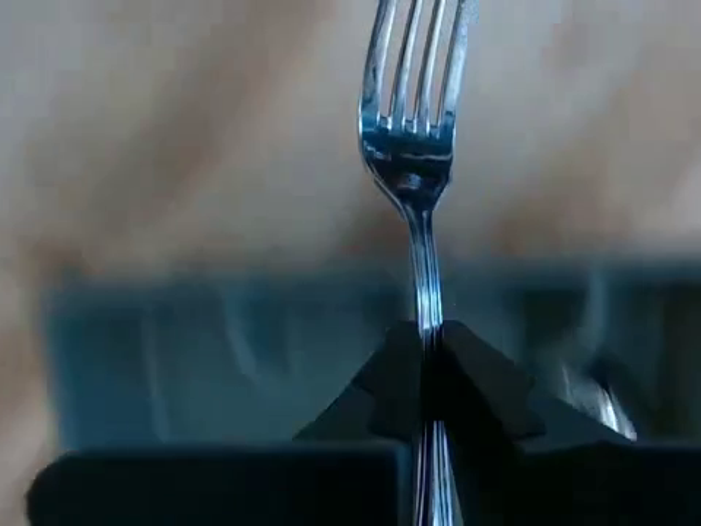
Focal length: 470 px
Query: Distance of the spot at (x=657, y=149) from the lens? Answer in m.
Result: 0.184 m.
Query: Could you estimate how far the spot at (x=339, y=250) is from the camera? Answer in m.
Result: 0.196 m.
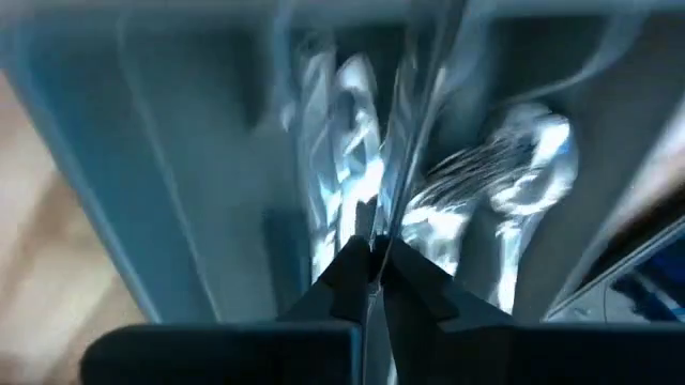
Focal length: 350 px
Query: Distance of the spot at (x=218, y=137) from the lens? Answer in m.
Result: 0.153 m.
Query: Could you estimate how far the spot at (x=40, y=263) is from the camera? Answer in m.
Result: 0.164 m.
